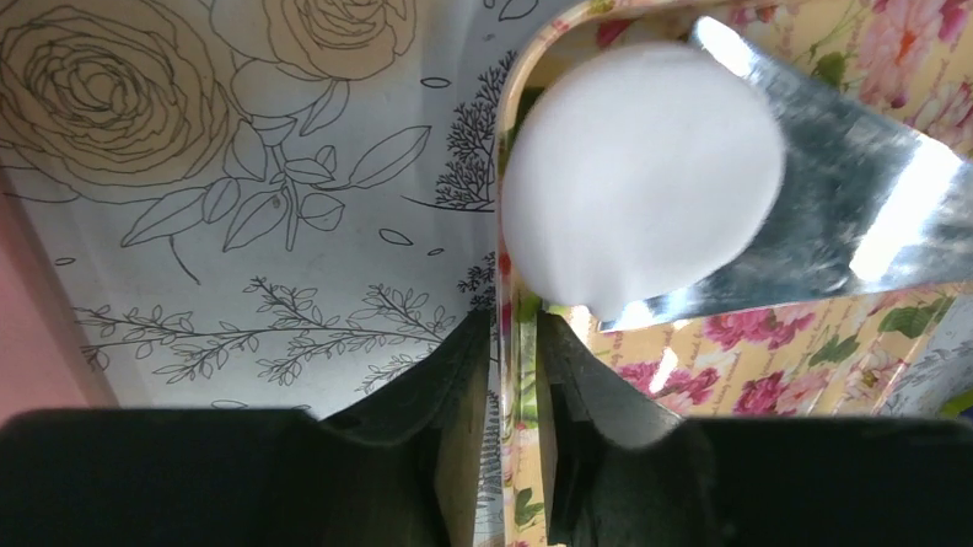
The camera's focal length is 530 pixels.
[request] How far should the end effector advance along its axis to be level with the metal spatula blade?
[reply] 0.011m
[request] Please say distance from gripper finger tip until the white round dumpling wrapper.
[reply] 0.063m
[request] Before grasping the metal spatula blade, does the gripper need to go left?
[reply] no
